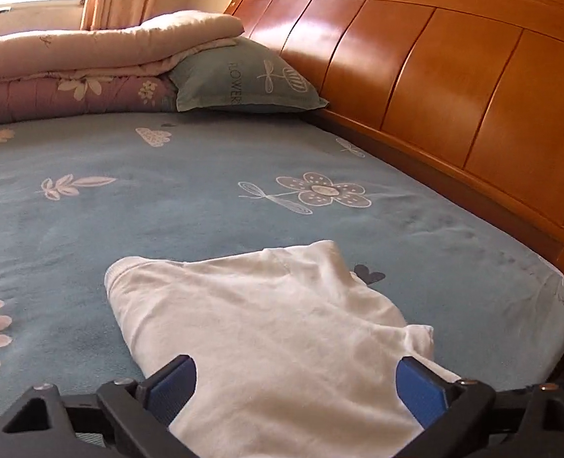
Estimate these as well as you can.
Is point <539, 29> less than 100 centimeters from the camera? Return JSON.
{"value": true}
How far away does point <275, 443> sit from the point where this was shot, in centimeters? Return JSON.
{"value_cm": 18.5}
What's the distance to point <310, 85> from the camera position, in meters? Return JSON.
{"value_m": 1.068}
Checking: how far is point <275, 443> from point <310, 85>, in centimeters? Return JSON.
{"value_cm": 104.9}
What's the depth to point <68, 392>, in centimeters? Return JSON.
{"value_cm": 20.2}
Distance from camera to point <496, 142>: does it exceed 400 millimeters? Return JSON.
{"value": true}
